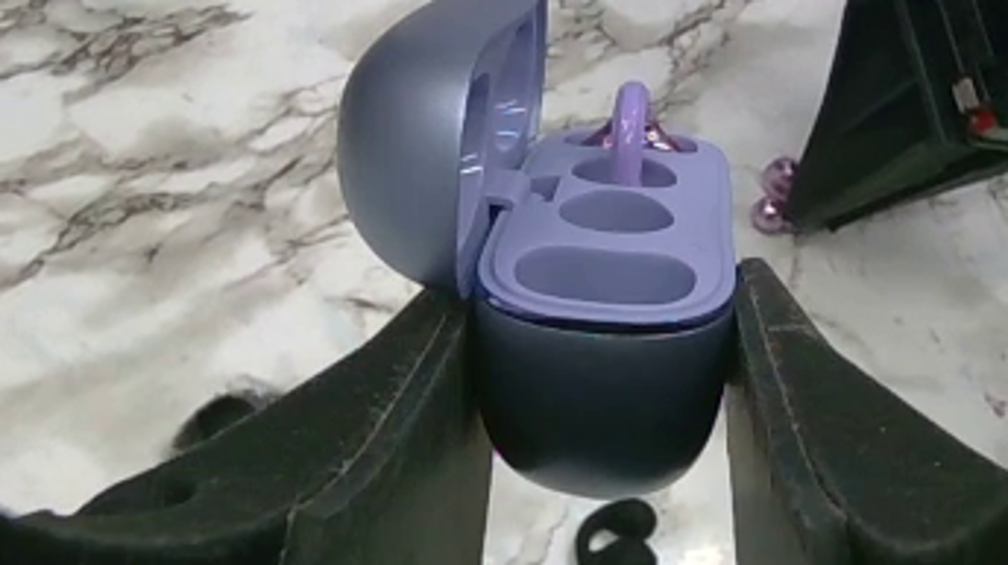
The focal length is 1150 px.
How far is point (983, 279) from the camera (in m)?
0.429
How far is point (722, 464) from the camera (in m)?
0.344
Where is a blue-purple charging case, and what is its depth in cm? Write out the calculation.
Position in the image: (599, 282)
Edge pixels: (423, 6), (703, 449)
Apparent size = √((703 − 423)² + (449 − 6)²) = 524 px
Physical size ≈ 5.7 cm
Distance from the camera = focal length × physical size ÷ apparent size = 1150 × 5.7 ÷ 524 = 12.5 cm
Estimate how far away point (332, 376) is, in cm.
10.2
